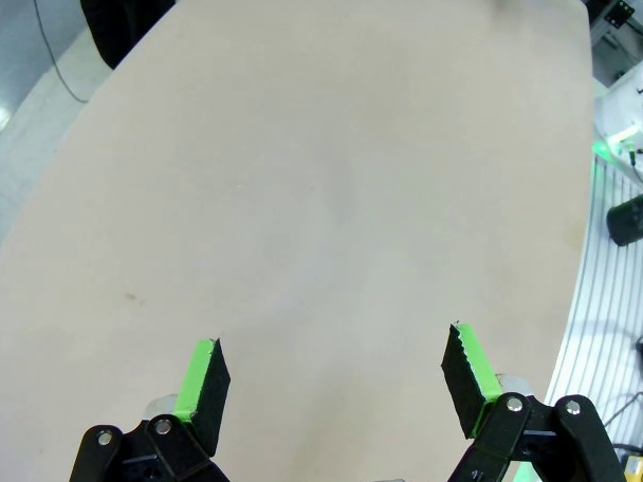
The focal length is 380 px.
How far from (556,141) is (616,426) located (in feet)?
1.730

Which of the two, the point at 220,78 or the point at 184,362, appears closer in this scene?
the point at 184,362

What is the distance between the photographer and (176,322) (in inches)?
12.74

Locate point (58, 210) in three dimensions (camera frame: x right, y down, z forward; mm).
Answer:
(-272, -33, 332)

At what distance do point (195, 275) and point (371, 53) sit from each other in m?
0.332

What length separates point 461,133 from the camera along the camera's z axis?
1.371 feet

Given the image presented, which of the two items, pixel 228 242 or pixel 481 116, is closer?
pixel 228 242

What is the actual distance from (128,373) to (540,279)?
0.439 m

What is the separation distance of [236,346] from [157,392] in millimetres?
86

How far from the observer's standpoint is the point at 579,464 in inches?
2.64

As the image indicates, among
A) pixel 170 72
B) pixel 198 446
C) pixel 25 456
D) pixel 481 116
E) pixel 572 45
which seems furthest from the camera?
pixel 572 45

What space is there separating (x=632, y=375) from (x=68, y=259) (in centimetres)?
90.3

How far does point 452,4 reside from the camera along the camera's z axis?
487 mm

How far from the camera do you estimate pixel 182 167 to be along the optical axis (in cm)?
36.3

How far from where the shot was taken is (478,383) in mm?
101

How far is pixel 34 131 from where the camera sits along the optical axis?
4.140 feet

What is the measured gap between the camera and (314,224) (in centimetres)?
36.5

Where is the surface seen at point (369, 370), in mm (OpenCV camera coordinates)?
(44, 118, 335)

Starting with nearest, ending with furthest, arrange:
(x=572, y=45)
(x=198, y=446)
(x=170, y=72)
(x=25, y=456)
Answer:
1. (x=198, y=446)
2. (x=25, y=456)
3. (x=170, y=72)
4. (x=572, y=45)

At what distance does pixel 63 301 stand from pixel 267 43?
0.365 m

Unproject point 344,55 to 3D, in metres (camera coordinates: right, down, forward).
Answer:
(0.028, -0.224, 0.425)

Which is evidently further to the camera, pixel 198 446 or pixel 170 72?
pixel 170 72

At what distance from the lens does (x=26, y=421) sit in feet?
0.892
